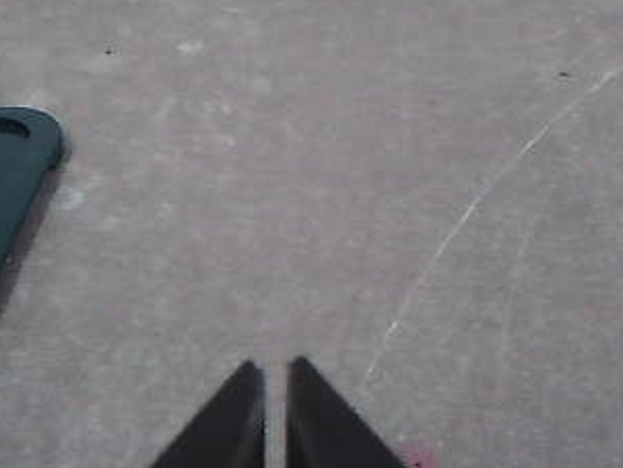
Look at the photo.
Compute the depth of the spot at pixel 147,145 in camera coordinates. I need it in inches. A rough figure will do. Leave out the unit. 15
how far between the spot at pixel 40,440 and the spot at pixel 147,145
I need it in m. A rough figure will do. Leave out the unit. 0.15
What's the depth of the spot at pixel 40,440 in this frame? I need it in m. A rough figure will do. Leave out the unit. 0.26
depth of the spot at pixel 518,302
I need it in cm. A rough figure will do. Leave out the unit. 32
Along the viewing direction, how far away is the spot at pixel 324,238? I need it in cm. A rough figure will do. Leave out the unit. 34
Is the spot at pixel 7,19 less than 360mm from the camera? no
